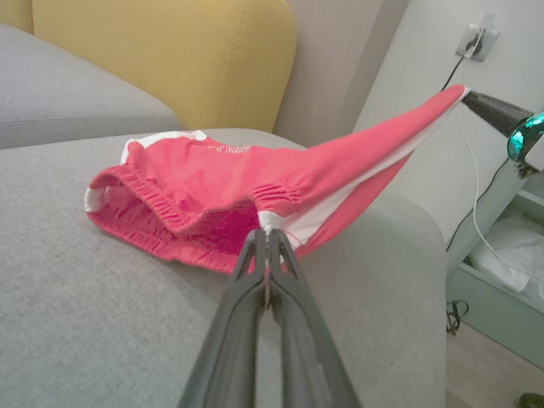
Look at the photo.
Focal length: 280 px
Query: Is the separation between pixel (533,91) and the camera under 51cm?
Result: no
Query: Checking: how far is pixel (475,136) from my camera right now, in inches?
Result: It's roughly 35.6in from the lens.
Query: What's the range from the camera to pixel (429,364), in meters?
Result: Looks like 0.219m.
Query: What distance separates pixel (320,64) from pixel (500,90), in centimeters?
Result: Estimated: 57.9cm.
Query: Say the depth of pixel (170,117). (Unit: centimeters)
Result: Roughly 68.3cm.
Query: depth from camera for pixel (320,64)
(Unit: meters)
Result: Estimated at 0.865m.
